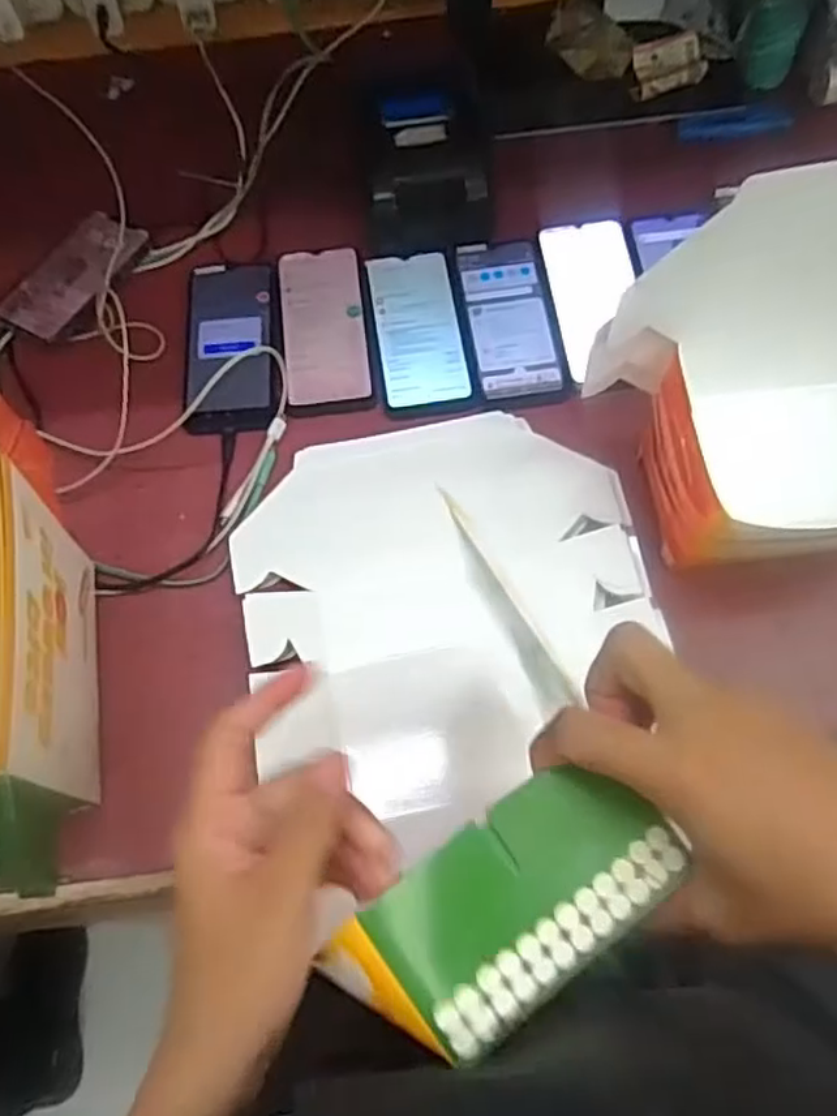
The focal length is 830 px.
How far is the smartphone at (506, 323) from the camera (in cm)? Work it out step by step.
Opposite edges: (497, 245), (529, 402)
Physical size across the view ≈ 13.7 cm
Size in pixels = √((529 - 497)² + (402 - 245)²) = 160 px
Distance from the camera = focal length · physical size / size in pixels = 830 · 13.7 / 160 = 71.1 cm
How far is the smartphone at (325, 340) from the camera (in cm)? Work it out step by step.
Opposite edges: (317, 252), (332, 409)
Physical size across the view ≈ 13.6 cm
Size in pixels = √((332 - 317)² + (409 - 252)²) = 158 px
Distance from the camera = focal length · physical size / size in pixels = 830 · 13.6 / 158 = 71.4 cm
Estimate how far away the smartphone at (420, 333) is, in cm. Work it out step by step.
Opposite edges: (409, 256), (431, 411)
Physical size across the view ≈ 13.2 cm
Size in pixels = √((431 - 409)² + (411 - 256)²) = 157 px
Distance from the camera = focal length · physical size / size in pixels = 830 · 13.2 / 157 = 69.8 cm
